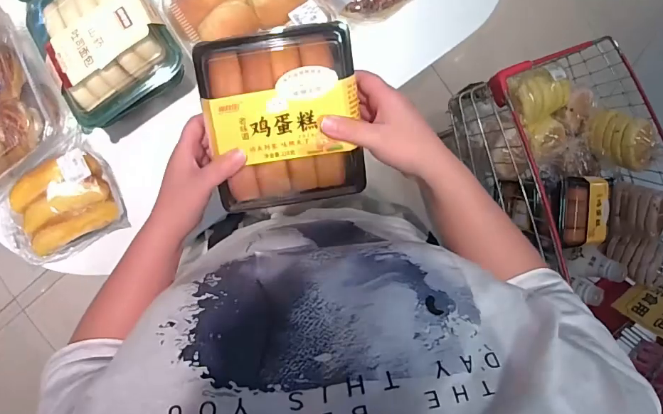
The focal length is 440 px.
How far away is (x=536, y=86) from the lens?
2.571 feet

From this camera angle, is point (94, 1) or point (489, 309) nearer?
point (489, 309)

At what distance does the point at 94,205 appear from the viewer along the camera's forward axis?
1.856 feet

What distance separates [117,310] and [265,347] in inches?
7.37

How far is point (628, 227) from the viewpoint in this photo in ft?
2.644

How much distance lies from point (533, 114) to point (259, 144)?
2.126ft

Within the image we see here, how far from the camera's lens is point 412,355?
23.8 cm

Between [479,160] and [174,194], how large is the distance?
0.667 meters

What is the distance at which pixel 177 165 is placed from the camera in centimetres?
37.8

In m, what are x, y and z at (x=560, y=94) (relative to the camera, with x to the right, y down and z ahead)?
(0.485, -0.222, 0.807)

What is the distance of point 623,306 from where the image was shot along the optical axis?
811mm

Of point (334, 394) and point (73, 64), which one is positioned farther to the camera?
point (73, 64)

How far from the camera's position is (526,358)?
0.235 meters

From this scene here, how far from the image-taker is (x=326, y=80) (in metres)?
0.347

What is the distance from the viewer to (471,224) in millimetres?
376

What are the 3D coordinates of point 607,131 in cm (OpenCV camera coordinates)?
(58.0, -13.9, 77.3)

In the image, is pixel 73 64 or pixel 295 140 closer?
pixel 295 140

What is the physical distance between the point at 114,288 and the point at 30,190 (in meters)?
0.321

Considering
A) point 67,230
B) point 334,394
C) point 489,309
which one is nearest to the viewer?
point 334,394

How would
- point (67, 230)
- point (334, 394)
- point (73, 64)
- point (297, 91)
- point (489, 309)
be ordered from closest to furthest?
point (334, 394) → point (489, 309) → point (297, 91) → point (73, 64) → point (67, 230)

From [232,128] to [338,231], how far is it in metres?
0.136

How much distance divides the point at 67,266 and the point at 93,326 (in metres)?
0.296

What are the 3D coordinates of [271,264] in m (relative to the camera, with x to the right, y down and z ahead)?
(-0.043, 0.041, 0.309)
